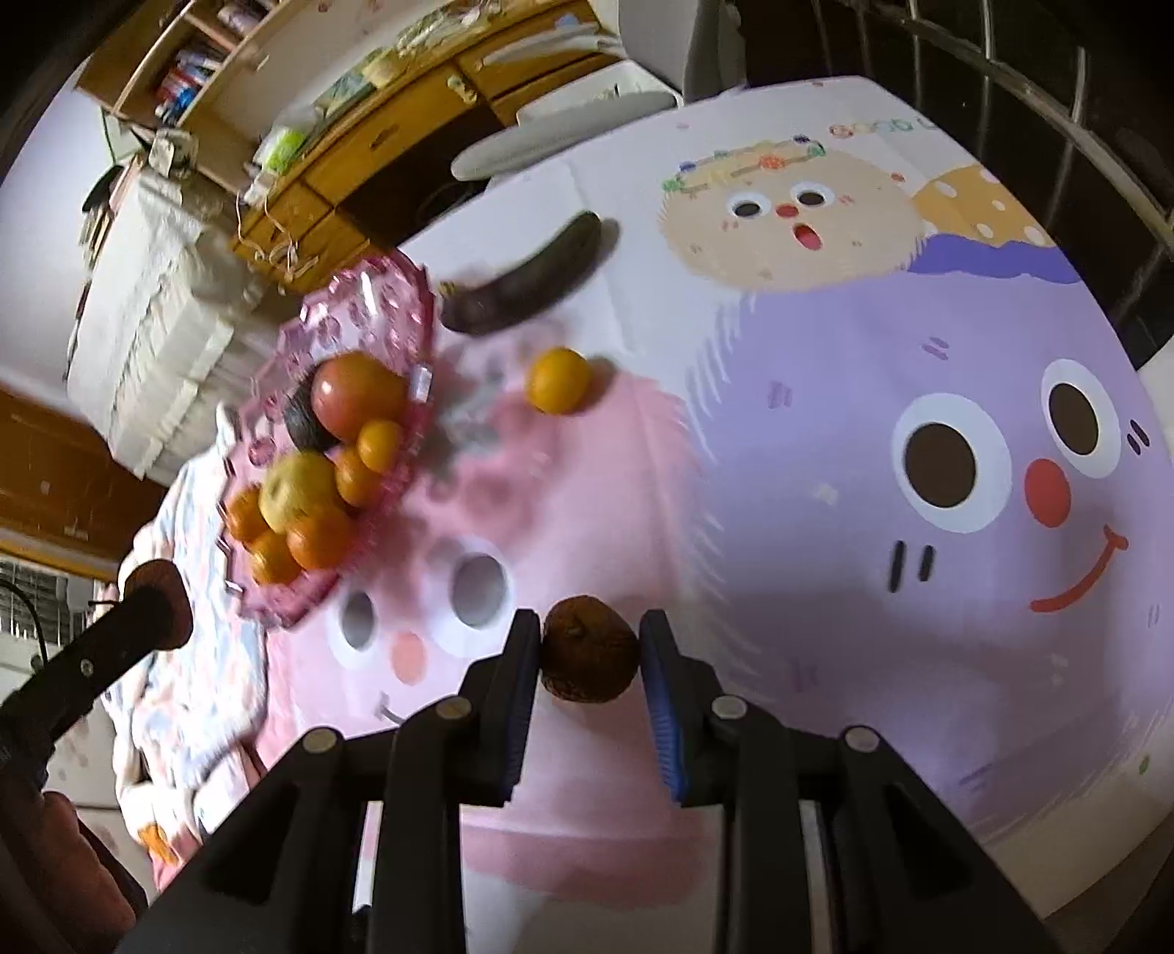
The physical width of the loose orange comes out to 0.034 metres.
The loose orange appears at a camera distance of 0.225 metres.
Relative to the camera, the banana sits at a depth of 0.256 metres.
